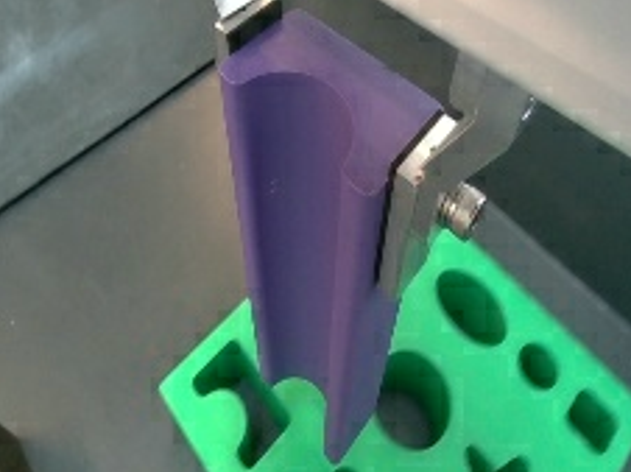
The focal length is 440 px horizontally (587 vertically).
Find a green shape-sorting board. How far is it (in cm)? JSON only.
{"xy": [520, 420], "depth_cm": 27.9}
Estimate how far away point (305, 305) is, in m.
0.188
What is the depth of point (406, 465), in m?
0.267
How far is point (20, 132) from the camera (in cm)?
41.8
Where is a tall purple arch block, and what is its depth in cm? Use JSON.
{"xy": [316, 124], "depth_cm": 13.2}
